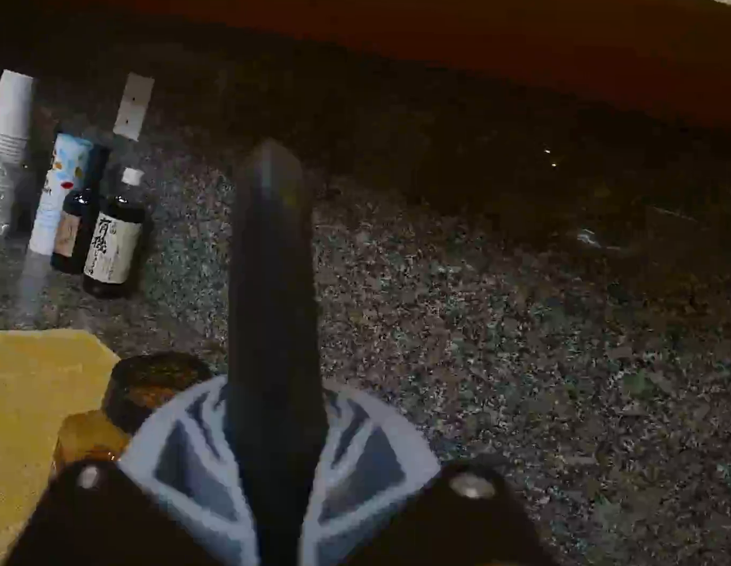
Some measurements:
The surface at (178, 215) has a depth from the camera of 78 centimeters.
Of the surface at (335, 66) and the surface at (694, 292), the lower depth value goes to the surface at (694, 292).
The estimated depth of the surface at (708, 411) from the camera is 51 centimeters.
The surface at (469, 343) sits 61 centimeters from the camera.
